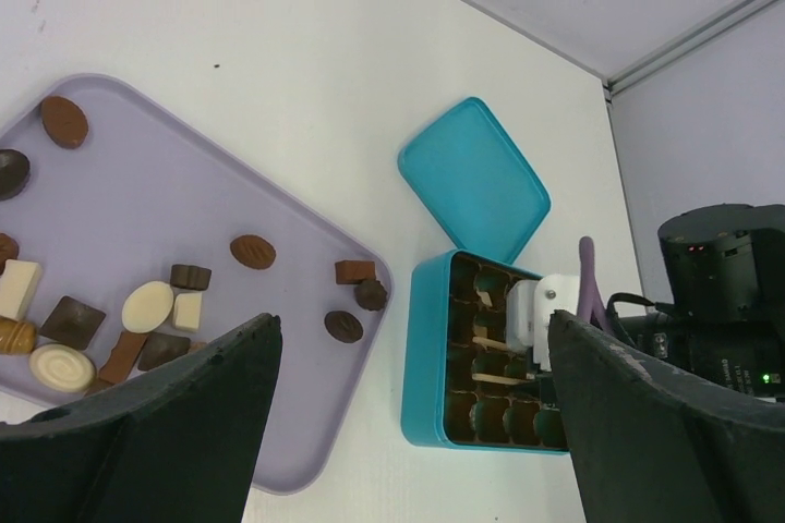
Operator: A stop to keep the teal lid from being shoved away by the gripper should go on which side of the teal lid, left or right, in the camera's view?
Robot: right
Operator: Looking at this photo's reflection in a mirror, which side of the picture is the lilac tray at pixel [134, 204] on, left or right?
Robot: right
